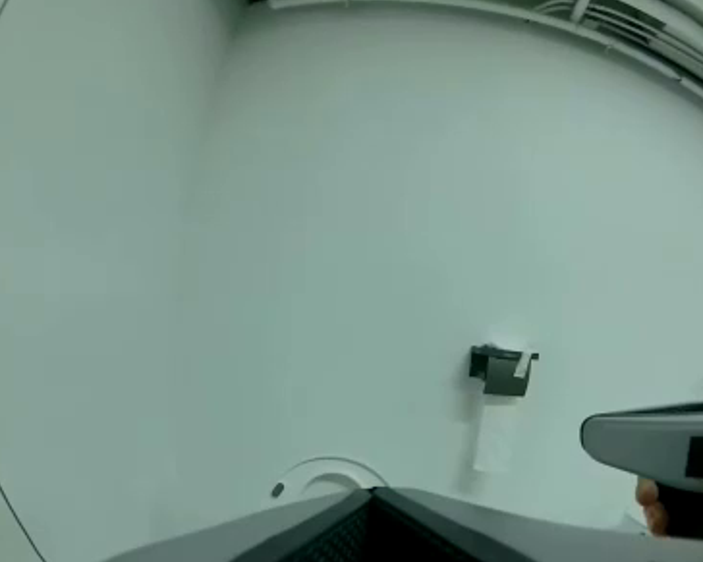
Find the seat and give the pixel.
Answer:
x=323, y=477
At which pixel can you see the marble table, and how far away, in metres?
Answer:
I can't find the marble table in this picture.
